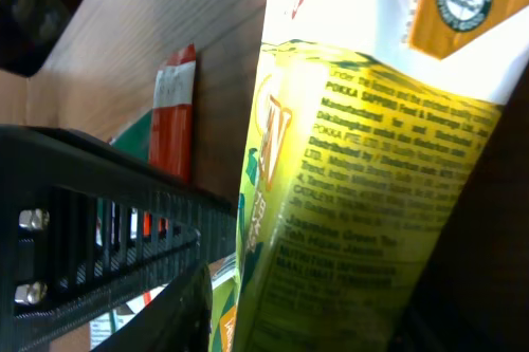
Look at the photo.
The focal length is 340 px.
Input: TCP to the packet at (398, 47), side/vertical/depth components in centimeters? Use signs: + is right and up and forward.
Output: +1.9, +6.5, -1.4
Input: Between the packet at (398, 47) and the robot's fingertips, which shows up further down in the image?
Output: the robot's fingertips
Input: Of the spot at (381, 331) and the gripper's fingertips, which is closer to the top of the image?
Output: the gripper's fingertips
